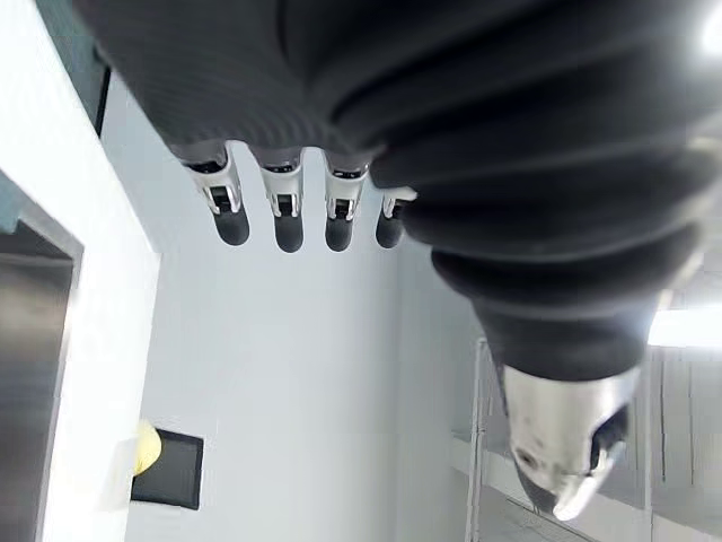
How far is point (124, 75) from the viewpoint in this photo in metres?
0.066

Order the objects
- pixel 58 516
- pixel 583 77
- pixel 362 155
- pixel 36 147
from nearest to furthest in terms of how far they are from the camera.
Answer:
pixel 583 77 < pixel 362 155 < pixel 36 147 < pixel 58 516

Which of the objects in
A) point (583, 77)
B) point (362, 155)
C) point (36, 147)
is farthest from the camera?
point (36, 147)

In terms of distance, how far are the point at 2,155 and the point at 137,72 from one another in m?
0.341

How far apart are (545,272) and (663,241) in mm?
20

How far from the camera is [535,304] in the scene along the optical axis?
0.268ft

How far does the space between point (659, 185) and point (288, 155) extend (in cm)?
8.6

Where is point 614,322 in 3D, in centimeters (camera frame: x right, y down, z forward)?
(6.4, 1.1, 8.9)

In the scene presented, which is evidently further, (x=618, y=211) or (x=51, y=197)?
(x=51, y=197)

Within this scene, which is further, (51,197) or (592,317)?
(51,197)

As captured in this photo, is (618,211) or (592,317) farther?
(592,317)

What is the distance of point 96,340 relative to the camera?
559mm

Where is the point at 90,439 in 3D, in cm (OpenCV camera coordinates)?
(-48.5, 27.5, 59.3)

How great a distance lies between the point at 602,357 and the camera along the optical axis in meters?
0.097

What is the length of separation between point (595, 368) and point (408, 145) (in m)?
0.087

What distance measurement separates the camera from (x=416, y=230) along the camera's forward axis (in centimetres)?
7.9

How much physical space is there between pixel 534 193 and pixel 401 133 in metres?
0.025

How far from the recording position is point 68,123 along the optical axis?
37.7 cm

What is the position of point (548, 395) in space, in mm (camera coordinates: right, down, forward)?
(64, 41, 122)

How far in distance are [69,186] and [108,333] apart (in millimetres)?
322

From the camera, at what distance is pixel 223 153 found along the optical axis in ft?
0.325

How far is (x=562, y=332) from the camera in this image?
9.5cm

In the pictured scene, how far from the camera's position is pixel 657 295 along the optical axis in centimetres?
7.5
